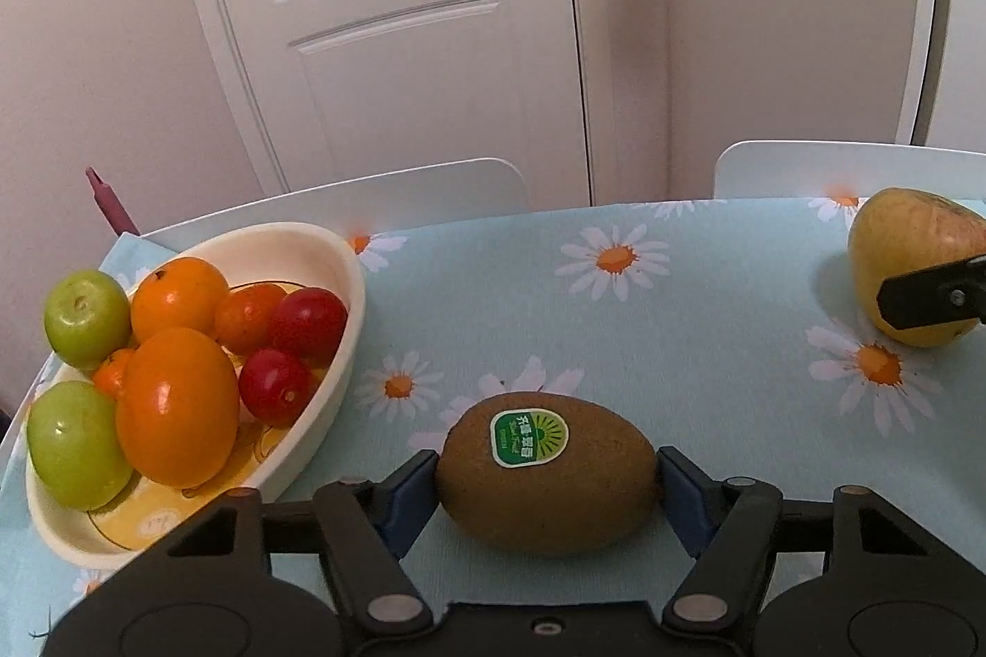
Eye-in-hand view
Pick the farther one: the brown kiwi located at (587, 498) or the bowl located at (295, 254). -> bowl
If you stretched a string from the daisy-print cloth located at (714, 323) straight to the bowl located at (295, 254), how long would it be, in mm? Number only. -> 207
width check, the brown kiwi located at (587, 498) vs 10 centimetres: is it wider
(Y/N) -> N.
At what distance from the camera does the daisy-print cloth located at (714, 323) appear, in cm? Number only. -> 21.0
